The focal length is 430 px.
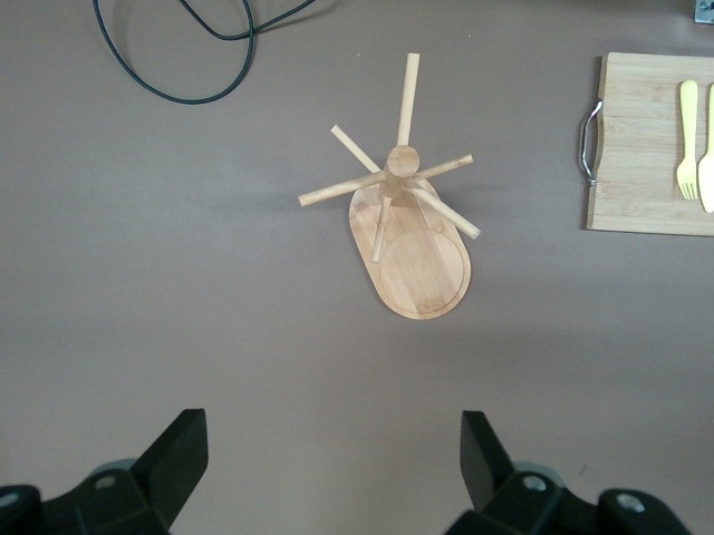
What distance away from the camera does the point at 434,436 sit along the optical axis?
639 millimetres

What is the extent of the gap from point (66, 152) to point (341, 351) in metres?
0.482

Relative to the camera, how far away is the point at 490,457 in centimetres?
11.8

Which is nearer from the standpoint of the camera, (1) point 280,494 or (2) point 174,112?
(2) point 174,112

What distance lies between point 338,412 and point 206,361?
0.678 feet

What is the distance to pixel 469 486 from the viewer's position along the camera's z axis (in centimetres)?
13.8

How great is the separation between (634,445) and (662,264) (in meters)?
0.272

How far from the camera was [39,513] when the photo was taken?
10.2 centimetres

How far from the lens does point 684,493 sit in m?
0.646

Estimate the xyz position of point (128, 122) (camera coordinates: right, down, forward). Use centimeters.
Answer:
(-32.5, -21.1, 60.1)

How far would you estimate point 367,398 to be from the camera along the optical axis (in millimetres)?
634

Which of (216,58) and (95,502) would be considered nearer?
(95,502)

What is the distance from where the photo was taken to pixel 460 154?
605mm

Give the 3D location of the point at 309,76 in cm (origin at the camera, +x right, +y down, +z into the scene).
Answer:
(-7.1, -27.2, 59.6)

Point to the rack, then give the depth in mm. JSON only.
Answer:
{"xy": [418, 262], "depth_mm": 607}

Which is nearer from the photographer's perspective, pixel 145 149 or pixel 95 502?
pixel 95 502

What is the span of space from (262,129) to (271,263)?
188 mm

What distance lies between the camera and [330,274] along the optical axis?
2.030 ft
